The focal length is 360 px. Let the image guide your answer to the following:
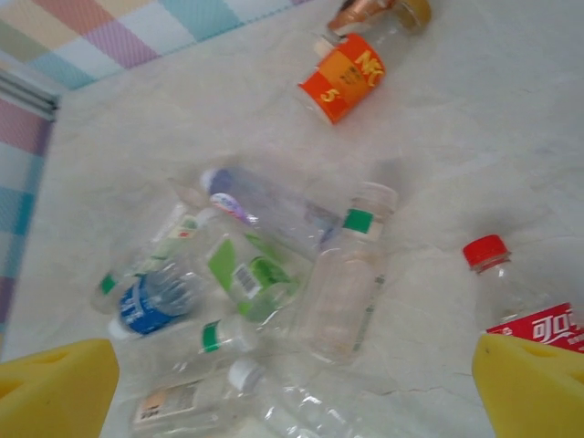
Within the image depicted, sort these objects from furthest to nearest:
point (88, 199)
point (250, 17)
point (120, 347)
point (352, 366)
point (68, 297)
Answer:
1. point (88, 199)
2. point (68, 297)
3. point (250, 17)
4. point (120, 347)
5. point (352, 366)

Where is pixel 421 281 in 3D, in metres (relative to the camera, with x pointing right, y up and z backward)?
(0.122, -0.056, -0.327)

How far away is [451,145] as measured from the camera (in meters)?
0.343

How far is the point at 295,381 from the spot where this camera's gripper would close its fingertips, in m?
0.295

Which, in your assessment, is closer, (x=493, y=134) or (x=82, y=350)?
(x=82, y=350)

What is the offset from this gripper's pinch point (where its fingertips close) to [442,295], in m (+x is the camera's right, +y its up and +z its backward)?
(0.135, -0.031, -0.223)

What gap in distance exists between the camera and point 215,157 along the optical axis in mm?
484

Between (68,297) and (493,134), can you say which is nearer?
(493,134)

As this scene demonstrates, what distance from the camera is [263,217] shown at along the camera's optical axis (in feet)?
1.221

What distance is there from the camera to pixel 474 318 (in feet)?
0.985

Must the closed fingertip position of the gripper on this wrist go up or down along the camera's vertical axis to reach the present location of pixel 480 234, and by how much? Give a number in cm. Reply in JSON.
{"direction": "up", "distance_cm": 2.2}

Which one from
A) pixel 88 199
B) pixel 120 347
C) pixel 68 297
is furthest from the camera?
pixel 88 199

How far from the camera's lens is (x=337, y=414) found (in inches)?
13.11

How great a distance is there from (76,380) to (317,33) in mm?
472

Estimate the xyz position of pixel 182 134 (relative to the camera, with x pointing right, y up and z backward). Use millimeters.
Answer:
(-156, 126, -527)

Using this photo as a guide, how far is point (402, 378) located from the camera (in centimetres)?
31.5

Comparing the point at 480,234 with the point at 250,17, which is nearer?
the point at 480,234

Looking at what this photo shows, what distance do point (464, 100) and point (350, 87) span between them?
111 millimetres

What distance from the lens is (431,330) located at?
0.313 meters

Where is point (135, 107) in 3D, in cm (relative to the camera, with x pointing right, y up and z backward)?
(-25.6, 19.0, -59.9)

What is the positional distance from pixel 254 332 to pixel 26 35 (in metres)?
0.622

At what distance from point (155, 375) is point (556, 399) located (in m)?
0.462

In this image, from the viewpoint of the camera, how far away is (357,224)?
318 millimetres

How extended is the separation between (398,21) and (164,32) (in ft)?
1.229

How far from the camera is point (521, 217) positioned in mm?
302

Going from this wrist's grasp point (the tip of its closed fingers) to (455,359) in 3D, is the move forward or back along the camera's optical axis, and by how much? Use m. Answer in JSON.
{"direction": "forward", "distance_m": 0.206}

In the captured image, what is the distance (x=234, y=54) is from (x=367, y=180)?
0.292 metres
